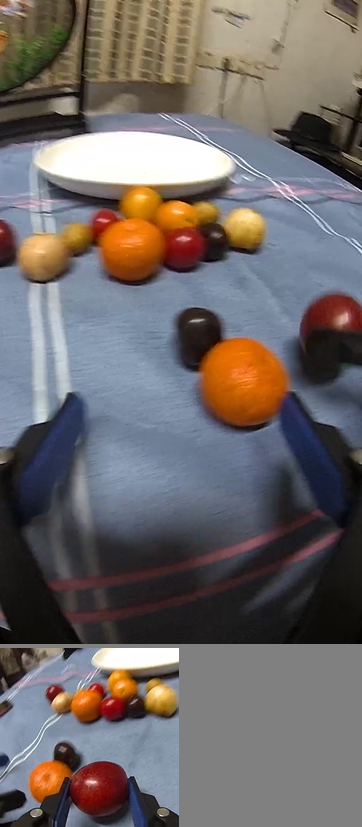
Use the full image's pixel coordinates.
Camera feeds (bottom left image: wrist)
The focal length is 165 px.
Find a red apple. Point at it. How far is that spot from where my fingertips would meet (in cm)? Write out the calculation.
Where the fingertips would meet: at (102, 785), depth ≈ 12.9 cm
Red apple: at (99, 788), depth ≈ 9.7 cm
Forward = object depth − fingertip depth = 9.7 − 12.9 = -3.2 cm
Right of the fingertips ≈ -0.2 cm
Down from the fingertips ≈ -0.7 cm
Distance = √(forward² + right² + down²) = √((-3.2)² + (-0.2)² + (-0.7)²) = 3.3 cm
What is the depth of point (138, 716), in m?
0.20
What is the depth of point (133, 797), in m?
0.10
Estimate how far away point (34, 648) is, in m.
1.52
